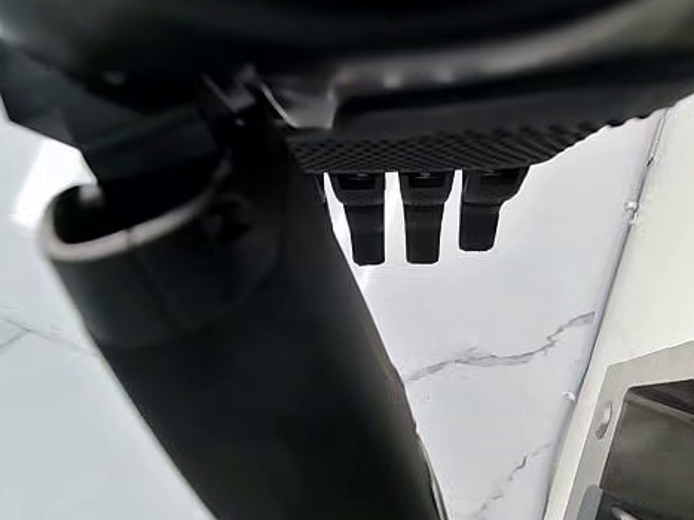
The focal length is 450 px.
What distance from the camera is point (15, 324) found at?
0.58m

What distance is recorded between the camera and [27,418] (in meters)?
0.55

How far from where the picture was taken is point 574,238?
489mm

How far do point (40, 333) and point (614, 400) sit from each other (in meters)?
0.62

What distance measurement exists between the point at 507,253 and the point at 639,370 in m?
0.24

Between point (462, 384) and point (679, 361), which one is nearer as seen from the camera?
point (679, 361)

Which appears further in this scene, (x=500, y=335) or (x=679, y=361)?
(x=500, y=335)

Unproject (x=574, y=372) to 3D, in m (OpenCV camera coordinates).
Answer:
(0.242, 0.120, 0.451)

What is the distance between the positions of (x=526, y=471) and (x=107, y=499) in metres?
0.47

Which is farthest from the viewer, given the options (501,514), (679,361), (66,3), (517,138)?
(501,514)

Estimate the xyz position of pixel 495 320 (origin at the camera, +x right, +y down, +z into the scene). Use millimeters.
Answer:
(167, 68, 488)

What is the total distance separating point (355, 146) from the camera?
2.90 inches

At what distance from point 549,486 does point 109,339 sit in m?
0.50

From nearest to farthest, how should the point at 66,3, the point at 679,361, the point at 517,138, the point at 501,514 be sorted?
the point at 66,3 → the point at 517,138 → the point at 679,361 → the point at 501,514

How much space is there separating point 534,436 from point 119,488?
46.6 cm

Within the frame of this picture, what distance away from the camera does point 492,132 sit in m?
0.07

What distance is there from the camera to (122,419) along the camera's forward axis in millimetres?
533

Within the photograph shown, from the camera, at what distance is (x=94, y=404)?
21.38 inches

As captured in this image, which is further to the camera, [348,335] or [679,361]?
[679,361]

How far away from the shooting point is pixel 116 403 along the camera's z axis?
538mm

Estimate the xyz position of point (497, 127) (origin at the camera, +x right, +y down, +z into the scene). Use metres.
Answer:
(0.022, -0.019, 0.064)

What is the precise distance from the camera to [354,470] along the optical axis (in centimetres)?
6.6

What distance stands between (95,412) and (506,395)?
0.47m
